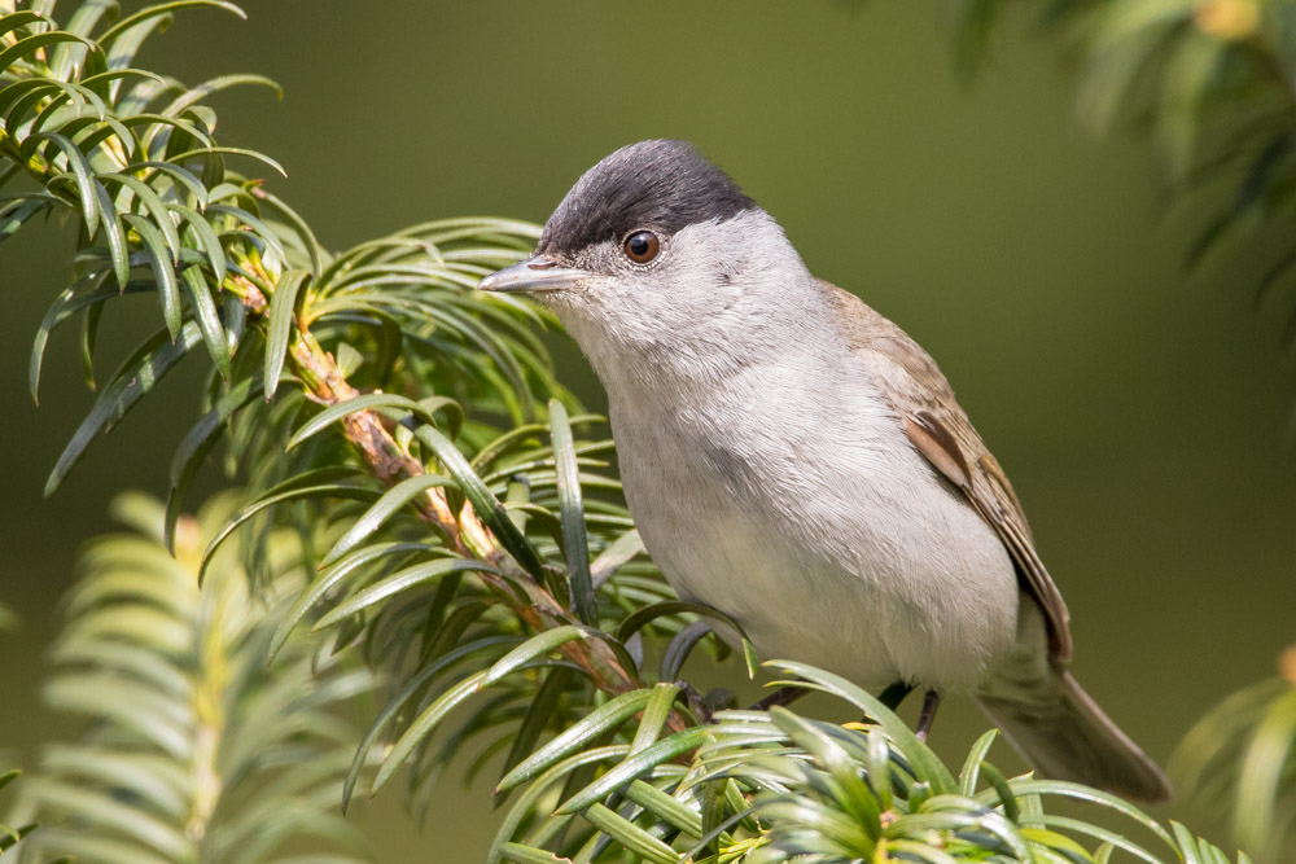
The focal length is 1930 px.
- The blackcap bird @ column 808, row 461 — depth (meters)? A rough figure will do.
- 0.21 meters.
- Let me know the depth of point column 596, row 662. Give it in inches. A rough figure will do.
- 7 inches.
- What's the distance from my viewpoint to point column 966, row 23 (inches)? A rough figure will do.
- 8 inches.
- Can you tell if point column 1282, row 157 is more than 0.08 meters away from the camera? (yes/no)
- Yes.
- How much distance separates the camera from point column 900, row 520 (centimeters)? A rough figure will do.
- 22 centimeters.
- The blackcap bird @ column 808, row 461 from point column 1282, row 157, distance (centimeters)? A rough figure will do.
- 6 centimeters.
